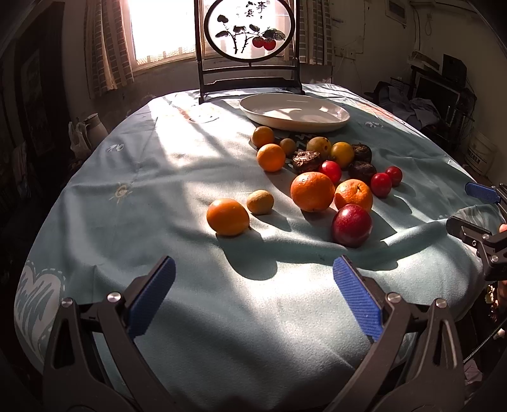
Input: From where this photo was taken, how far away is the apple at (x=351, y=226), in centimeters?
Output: 15.4 cm.
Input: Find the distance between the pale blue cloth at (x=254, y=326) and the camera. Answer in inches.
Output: 4.2 in.
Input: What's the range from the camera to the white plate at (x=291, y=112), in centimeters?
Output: 44.4 cm.
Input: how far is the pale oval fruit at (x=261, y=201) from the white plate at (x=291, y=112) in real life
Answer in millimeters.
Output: 344 mm.
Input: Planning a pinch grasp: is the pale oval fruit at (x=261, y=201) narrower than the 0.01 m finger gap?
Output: No.
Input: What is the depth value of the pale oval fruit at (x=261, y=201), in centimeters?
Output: 19.5 cm.
